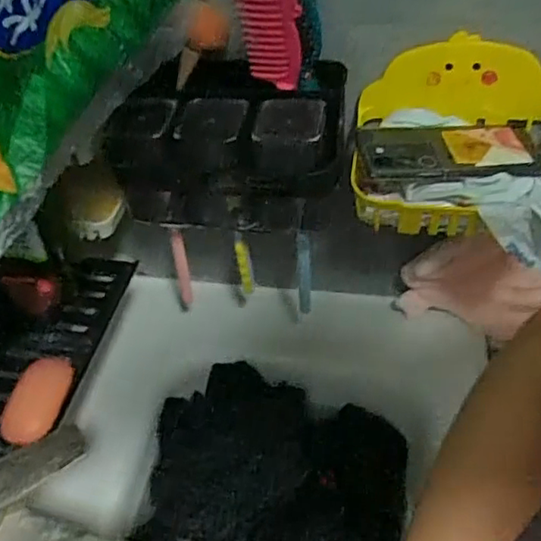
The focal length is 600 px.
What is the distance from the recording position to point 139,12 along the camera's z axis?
0.47 metres

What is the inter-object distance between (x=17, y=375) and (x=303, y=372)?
33.6cm

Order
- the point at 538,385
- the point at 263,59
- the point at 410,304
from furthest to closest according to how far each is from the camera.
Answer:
the point at 410,304 → the point at 263,59 → the point at 538,385

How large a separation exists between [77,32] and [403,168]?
0.31m

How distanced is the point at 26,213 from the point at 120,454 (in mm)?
410

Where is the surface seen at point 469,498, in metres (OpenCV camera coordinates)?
(0.131, 0.150, 0.417)

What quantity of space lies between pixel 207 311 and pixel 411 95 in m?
0.38

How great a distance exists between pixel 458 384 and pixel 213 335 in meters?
0.31

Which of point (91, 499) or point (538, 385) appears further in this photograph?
point (91, 499)

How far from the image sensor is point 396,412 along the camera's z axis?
0.74 m

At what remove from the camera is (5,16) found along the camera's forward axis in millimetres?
347

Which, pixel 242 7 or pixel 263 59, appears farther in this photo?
pixel 263 59

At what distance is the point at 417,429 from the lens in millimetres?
739

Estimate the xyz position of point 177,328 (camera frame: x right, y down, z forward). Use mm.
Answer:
(-123, 76, 795)

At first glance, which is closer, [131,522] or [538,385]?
[538,385]

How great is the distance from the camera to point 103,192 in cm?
60.3

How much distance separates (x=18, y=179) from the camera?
0.37 meters

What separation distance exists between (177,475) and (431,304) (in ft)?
1.20

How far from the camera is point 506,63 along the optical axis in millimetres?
563

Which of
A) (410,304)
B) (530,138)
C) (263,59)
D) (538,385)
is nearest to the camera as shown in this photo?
(538,385)

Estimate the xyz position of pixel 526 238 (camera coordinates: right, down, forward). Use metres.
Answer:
(0.228, -0.029, 0.550)

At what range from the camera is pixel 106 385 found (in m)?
0.72

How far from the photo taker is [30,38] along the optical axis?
14.55 inches
